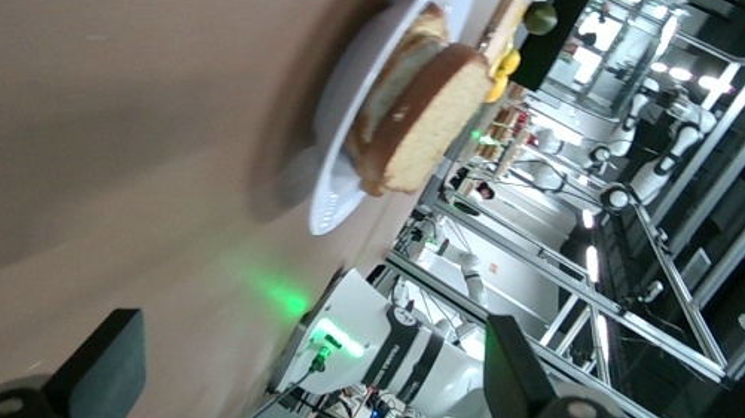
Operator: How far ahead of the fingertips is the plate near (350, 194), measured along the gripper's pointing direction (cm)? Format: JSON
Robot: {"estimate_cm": 28.9}
